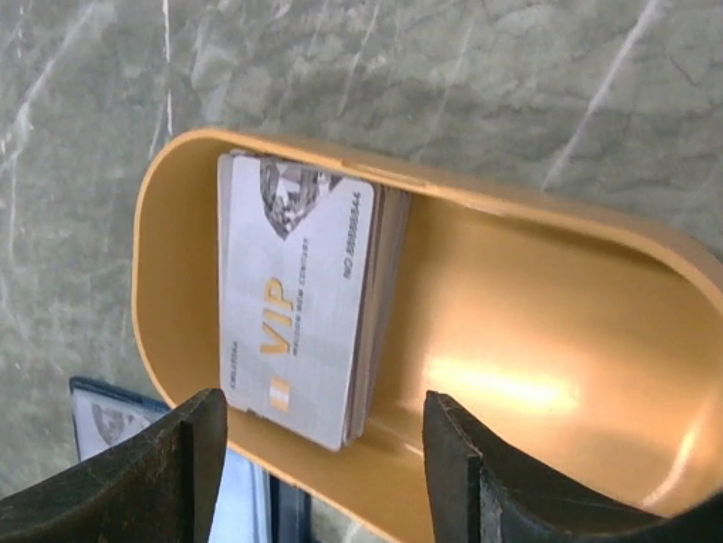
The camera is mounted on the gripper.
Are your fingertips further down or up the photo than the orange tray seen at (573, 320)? down
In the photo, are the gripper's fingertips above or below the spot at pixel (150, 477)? above
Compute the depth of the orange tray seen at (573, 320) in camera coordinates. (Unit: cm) 17.6 cm
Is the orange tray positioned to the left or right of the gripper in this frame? right
